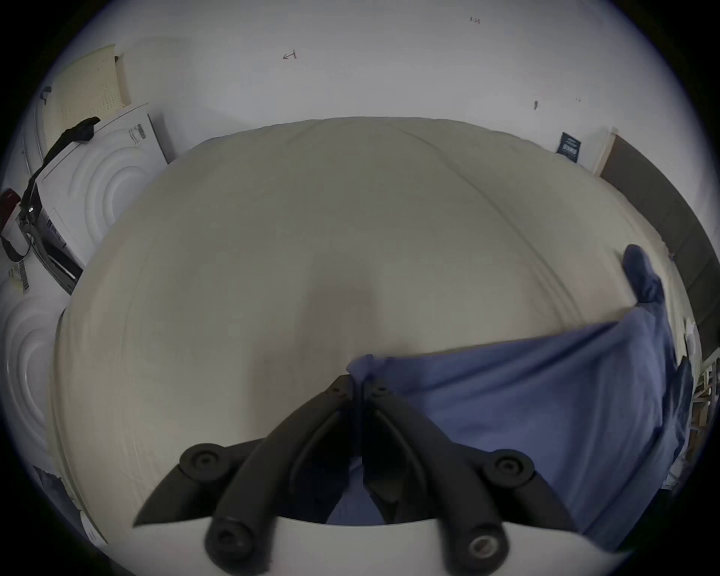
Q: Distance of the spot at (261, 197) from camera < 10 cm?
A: nope
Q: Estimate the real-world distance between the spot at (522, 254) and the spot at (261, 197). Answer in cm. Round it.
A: around 31 cm
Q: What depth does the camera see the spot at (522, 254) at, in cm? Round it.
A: around 18 cm
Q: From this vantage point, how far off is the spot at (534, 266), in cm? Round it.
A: around 17 cm
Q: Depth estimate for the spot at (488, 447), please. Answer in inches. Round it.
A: around 3 in
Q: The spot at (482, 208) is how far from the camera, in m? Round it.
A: around 0.22 m
